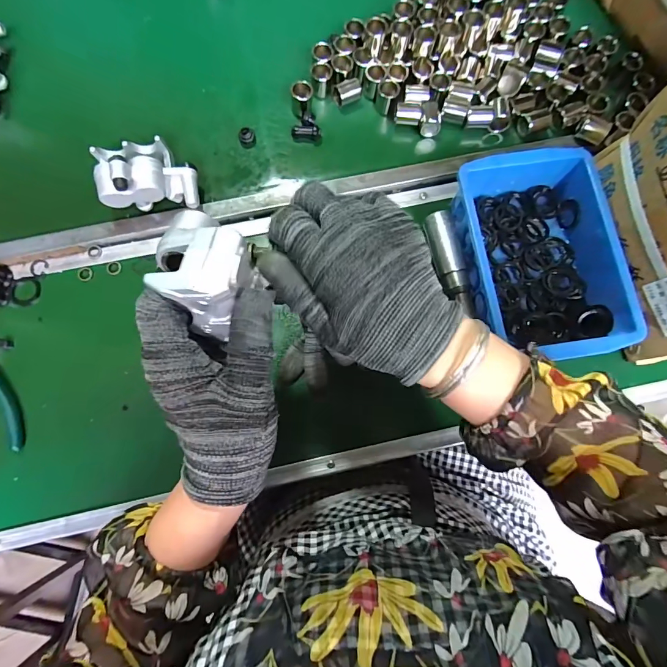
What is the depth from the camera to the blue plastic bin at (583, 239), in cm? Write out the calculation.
Opposite edges: (511, 152), (573, 359)
Real size parallel to the image plane ~ 22.1 cm
Apparent size = sqrt((573 - 511)**2 + (359 - 152)**2) = 216 px
Focal length ~ 380 px
Depth = focal length * real size / apparent size = 380 * 22.1 / 216 = 38.9 cm
